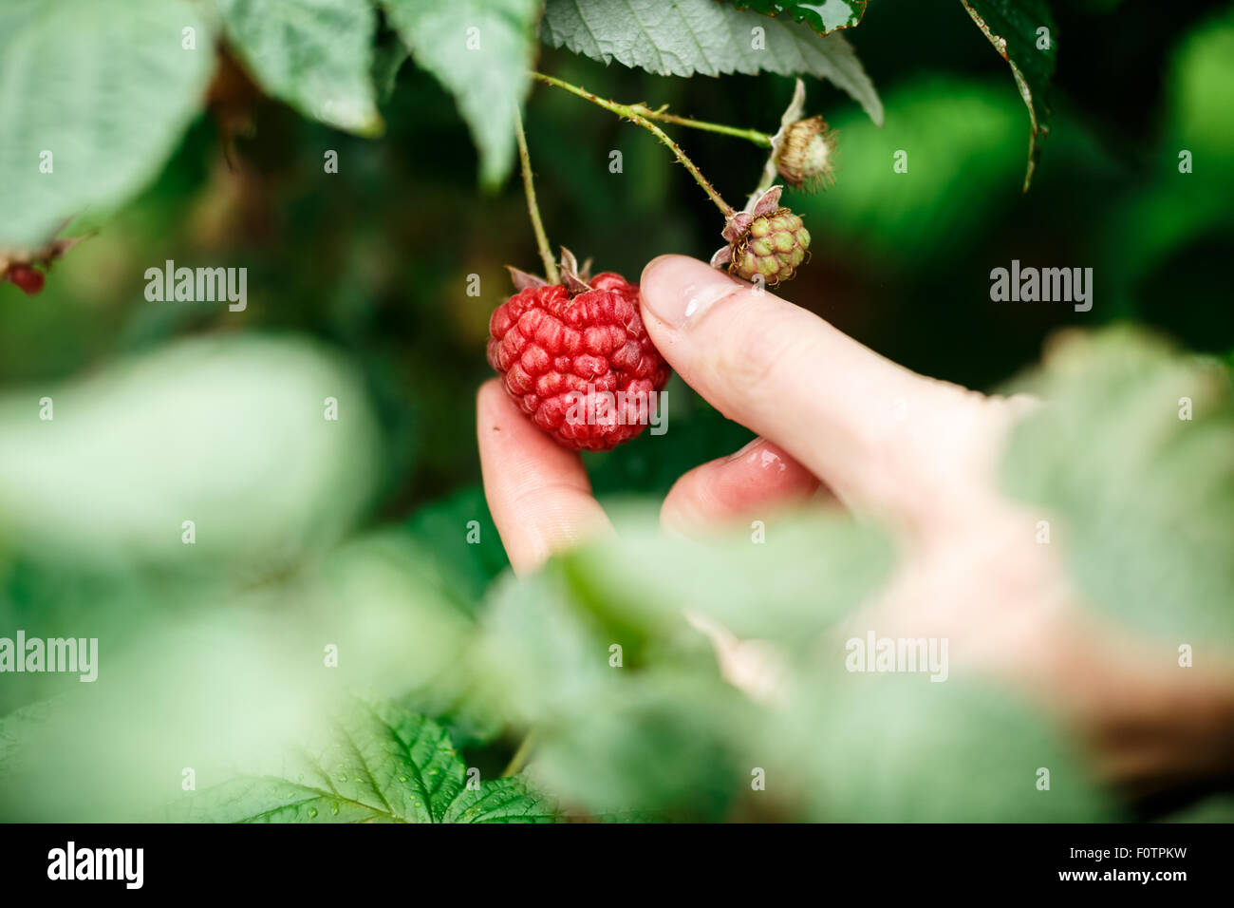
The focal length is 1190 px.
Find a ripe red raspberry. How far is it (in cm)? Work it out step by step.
Position in the image: (578, 356)
Edge pixels: (514, 270), (632, 438)
Size in pixels = √((632 - 514)² + (438 - 270)²) = 205 px
Actual size ≈ 2.4 cm
Distance from the camera = focal length · actual size / size in pixels = 1190 · 2.4 / 205 = 13.9 cm
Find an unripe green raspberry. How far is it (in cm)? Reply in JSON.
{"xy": [764, 241], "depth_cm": 13.2}
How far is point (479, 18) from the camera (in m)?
0.10
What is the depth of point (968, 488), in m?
0.11
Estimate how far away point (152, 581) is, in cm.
13.0
